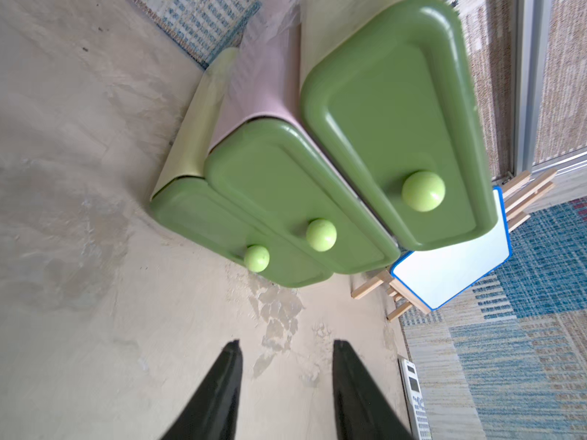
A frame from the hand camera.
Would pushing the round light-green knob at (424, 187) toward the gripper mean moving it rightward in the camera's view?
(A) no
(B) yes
A

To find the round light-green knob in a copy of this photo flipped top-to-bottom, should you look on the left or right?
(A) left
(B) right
B

